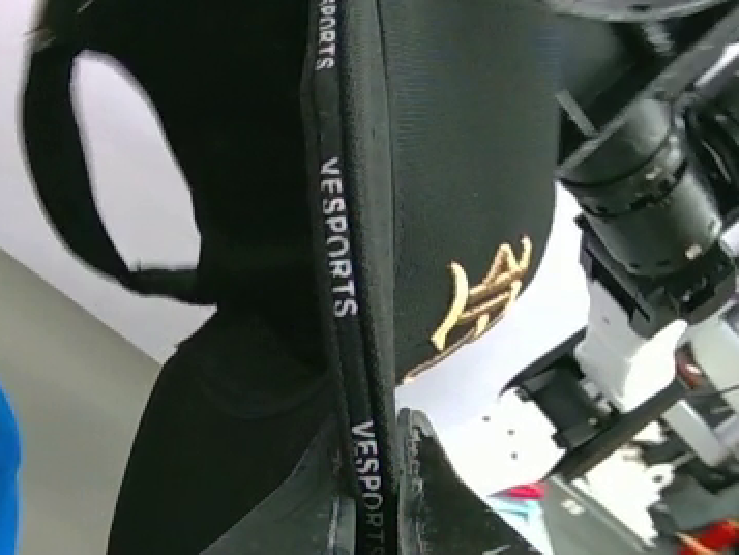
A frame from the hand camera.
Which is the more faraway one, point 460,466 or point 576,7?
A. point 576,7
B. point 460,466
B
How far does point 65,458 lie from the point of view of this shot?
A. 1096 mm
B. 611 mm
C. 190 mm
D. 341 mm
B
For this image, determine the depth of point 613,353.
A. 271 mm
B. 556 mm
B
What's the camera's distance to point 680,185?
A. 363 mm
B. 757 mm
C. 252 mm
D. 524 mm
A
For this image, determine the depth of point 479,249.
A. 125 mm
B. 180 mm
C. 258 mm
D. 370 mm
B
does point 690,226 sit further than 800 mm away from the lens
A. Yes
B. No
B
